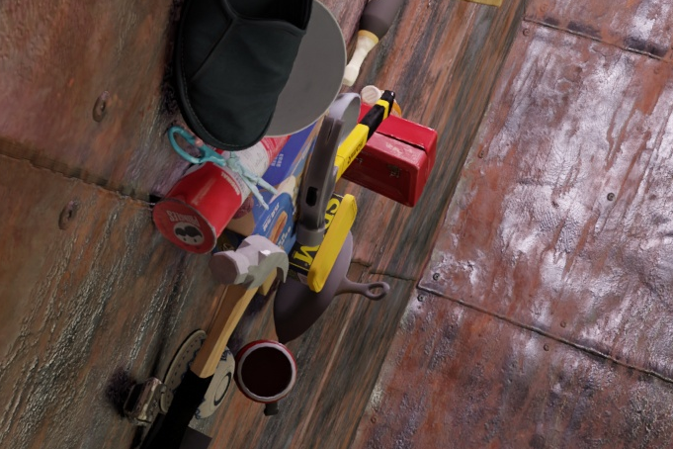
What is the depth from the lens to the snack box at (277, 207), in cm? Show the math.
Opposite edges: (319, 120), (232, 249)
Real span across the line of sight ~ 19.5 cm
Span in the image = sqrt((319 - 232)**2 + (249 - 120)**2) = 156 px
Focal length ~ 910 px
Distance from the camera = focal length * real span / span in the image = 910 * 19.5 / 156 = 113.8 cm
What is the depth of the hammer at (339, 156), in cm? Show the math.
Opposite edges: (385, 90), (303, 244)
Real span across the line of sight ~ 23.6 cm
Span in the image = sqrt((385 - 303)**2 + (244 - 90)**2) = 174 px
Distance from the camera = focal length * real span / span in the image = 910 * 23.6 / 174 = 123.4 cm
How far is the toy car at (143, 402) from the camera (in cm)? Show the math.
Opposite edges: (156, 377), (134, 424)
Real span across the line of sight ~ 5.8 cm
Span in the image = sqrt((156 - 134)**2 + (424 - 377)**2) = 52 px
Distance from the camera = focal length * real span / span in the image = 910 * 5.8 / 52 = 101.5 cm
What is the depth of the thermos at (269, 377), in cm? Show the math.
Opposite edges: (265, 339), (265, 415)
Real span across the line of sight ~ 10.7 cm
Span in the image = 415 - 339 = 76 px
Distance from the camera = focal length * real span / span in the image = 910 * 10.7 / 76 = 128.1 cm
